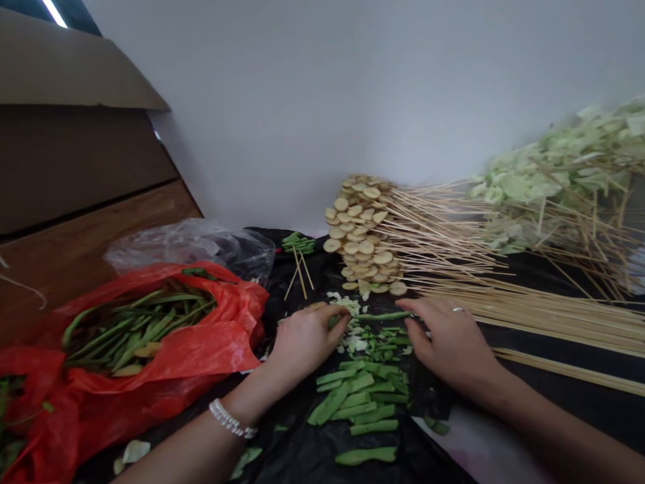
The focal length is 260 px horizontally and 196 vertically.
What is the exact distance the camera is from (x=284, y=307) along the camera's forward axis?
444mm

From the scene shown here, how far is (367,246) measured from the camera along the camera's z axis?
0.454m

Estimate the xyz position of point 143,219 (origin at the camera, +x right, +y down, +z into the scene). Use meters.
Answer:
(-0.368, -0.061, 0.581)

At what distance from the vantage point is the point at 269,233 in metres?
0.709

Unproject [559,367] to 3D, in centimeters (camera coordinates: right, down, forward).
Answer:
(27.6, 19.4, 26.9)

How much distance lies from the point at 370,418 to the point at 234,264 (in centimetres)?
42.3

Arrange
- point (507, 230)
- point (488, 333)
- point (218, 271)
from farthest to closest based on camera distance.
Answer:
1. point (507, 230)
2. point (218, 271)
3. point (488, 333)

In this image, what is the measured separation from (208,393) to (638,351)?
0.531 meters

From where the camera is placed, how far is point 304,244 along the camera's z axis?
2.008 feet

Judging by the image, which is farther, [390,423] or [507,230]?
[507,230]

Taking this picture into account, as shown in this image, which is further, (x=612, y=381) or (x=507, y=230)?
(x=507, y=230)

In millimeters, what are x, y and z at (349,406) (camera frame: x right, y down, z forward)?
(29, 231, 263)

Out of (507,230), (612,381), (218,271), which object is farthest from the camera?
(507,230)

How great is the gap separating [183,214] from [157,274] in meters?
0.360

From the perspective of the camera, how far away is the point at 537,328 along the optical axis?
13.01 inches

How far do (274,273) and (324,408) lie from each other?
31.2 cm

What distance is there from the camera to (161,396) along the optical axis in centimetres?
29.6

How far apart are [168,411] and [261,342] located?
128 millimetres

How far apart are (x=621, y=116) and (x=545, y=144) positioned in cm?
9.9

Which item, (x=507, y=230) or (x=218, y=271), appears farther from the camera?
(x=507, y=230)

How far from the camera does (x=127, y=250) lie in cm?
46.4

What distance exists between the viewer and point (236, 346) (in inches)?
11.94

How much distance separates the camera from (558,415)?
0.186m
